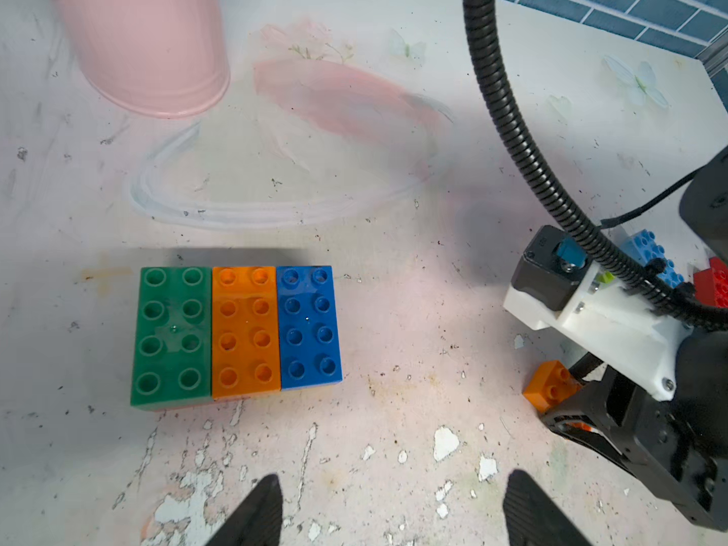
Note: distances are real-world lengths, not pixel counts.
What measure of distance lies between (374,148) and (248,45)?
0.129m

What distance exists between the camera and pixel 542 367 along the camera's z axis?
25.6 cm

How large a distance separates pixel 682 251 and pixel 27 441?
56.9cm

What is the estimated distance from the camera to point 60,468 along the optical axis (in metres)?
0.179

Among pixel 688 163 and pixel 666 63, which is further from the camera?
pixel 666 63

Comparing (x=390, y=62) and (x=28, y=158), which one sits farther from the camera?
(x=390, y=62)

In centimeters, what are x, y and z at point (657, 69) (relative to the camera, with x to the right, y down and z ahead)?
(45.3, -29.3, 49.3)

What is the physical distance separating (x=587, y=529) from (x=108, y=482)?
30.5 centimetres

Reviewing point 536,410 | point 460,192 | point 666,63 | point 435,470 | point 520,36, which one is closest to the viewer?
point 435,470

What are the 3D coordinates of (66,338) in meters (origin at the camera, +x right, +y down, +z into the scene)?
(-0.158, 0.033, 0.198)

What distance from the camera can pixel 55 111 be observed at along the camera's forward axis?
0.239 metres

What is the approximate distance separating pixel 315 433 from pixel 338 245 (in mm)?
119

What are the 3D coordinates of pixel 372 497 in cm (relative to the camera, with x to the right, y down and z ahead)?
(0.6, 12.8, 20.5)

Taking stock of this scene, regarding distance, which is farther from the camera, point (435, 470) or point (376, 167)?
point (376, 167)

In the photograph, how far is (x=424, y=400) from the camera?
0.761 ft

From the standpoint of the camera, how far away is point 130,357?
20.2cm

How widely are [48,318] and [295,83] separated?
0.738ft

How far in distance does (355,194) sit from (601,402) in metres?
0.208

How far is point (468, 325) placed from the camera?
0.850ft

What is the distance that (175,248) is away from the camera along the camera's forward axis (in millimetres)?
227

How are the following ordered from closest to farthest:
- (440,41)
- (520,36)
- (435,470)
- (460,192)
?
(435,470), (460,192), (440,41), (520,36)

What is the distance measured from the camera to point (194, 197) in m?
0.241

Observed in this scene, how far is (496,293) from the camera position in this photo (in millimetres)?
276
